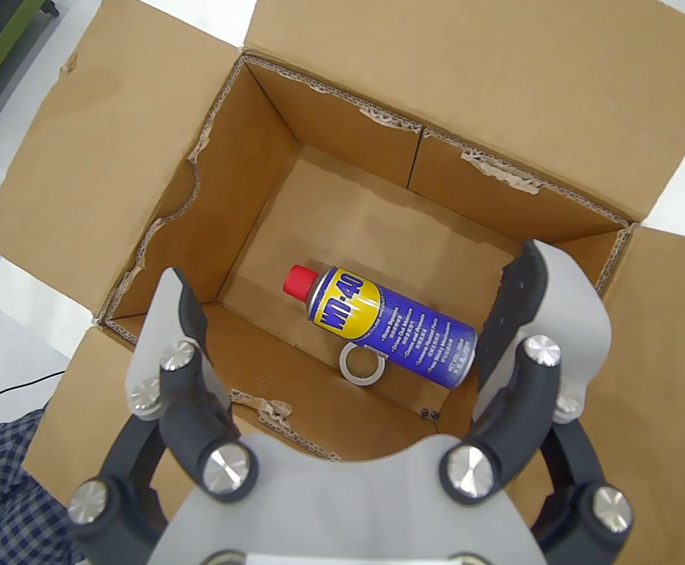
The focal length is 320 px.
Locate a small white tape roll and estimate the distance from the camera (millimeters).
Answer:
(361,369), 369 millimeters

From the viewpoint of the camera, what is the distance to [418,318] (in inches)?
12.04

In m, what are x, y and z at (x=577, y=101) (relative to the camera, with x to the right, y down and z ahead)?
(0.144, -0.111, 0.172)

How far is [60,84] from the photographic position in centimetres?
22.7

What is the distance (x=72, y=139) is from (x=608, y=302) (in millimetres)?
392

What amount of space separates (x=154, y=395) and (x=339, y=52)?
226 millimetres

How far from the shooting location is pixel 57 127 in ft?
0.754

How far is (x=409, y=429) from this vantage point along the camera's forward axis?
32.2cm

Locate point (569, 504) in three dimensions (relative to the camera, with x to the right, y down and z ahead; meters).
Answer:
(0.049, 0.048, 0.067)

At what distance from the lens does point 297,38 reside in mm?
209

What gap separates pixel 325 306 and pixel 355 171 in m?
0.165

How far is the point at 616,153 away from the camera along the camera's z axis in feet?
0.570

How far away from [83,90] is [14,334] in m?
1.362

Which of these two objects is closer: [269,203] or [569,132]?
[569,132]

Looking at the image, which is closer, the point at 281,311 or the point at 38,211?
the point at 38,211

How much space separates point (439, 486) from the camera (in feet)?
0.192

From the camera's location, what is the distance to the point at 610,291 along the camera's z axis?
0.191 meters

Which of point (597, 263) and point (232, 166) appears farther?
point (232, 166)
